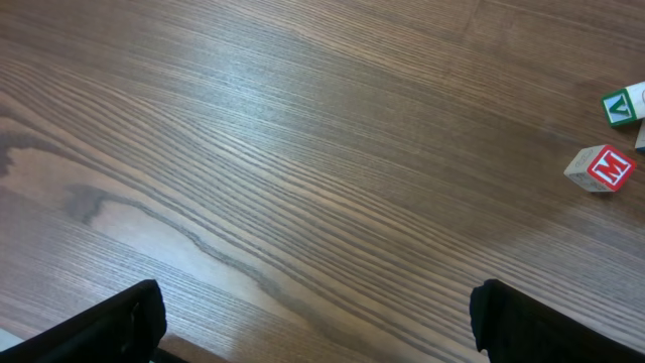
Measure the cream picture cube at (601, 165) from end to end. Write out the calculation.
Actual size ≈ 4.1 cm
Opposite edges: (585, 189), (614, 148)
Size in pixels = sqrt((614 - 585)^2 + (189 - 148)^2) = 50 px
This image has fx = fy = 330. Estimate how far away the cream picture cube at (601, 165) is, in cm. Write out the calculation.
Depth = focal length * actual size / size in pixels = 330 * 4.1 / 50 = 27.1 cm
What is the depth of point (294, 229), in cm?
33.0
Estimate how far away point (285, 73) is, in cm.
34.0
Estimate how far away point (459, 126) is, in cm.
32.0
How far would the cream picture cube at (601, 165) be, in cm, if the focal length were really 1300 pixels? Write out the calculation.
Depth = focal length * actual size / size in pixels = 1300 * 4.1 / 50 = 106.6 cm
